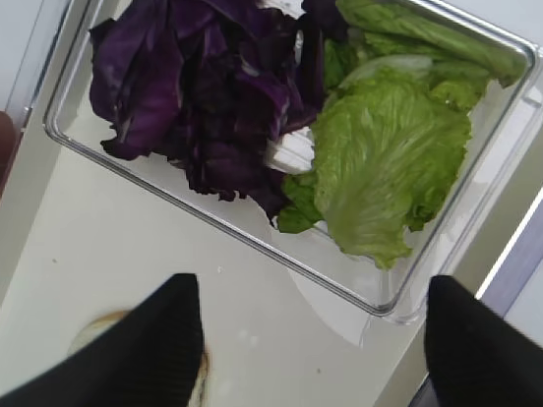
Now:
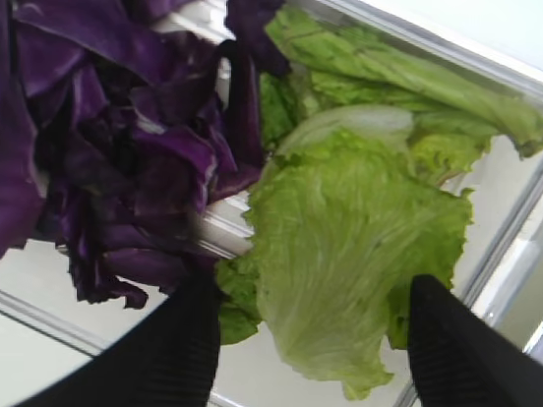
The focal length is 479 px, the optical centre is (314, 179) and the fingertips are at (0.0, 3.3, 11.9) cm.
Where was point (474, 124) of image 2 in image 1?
[472, 68]
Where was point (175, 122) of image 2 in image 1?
[266, 68]
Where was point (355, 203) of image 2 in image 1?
[391, 117]
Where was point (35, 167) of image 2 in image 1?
[178, 85]
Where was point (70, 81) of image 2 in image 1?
[203, 32]
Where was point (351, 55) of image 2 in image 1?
[393, 19]
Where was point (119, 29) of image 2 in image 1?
[238, 0]
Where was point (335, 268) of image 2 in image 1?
[375, 163]
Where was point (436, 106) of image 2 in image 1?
[447, 57]
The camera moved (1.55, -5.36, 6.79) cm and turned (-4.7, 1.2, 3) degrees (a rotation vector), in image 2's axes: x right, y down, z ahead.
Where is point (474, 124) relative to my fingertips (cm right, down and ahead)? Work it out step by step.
In image 1: (472, 68)
Lens distortion: small
Corrected for the turn = (472, 68) rotated by (4.7, -1.2, -3) degrees = (457, 19)
Disparity in y = 19 - 124 = -105 px
Pixels from centre = 19 - 179 = -160 px
Depth = (focal length · move down - pixels from centre · move ahead) / disparity = (479 · (-5.36) - (-160) · 6.79) / (-105) = (-2567.44 - (-1086.4)) / (-105) = -1481.04 / (-105) = 14.1 cm
Right of the camera = (x - centre x) · depth / focal length = (474 - 314) · 14.1 / 479 = 4.7 cm
Down from the camera = (y - centre y) · depth / focal length = (124 - 179) · 14.1 / 479 = -1.6 cm
Offset = (right, down, depth) - fingertips = (4.7, -1.6, 14.1) - (0.0, 3.3, 11.9) = (4.7, -4.9, 2.2) cm
Would the fingertips close on that exact spot? no
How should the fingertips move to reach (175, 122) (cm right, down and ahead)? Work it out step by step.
In image 1: (266, 68)
Lens distortion: small
Corrected for the turn = (266, 68) rotated by (4.7, -1.2, -3) degrees = (248, 28)
Disparity in y = 28 - 122 = -94 px
Pixels from centre = 28 - 179 = -151 px
Depth = (focal length · move down - pixels from centre · move ahead) / disparity = (479 · (-5.36) - (-151) · 6.79) / (-94) = (-2567.44 - (-1025.29)) / (-94) = -1542.15 / (-94) = 16.4 cm
Right of the camera = (x - centre x) · depth / focal length = (175 - 314) · 16.4 / 479 = -4.8 cm
Down from the camera = (y - centre y) · depth / focal length = (122 - 179) · 16.4 / 479 = -2.0 cm
Offset = (right, down, depth) - fingertips = (-4.8, -2.0, 16.4) - (0.0, 3.3, 11.9) = (-4.8, -5.3, 4.5) cm
Would the fingertips close on that exact spot? no
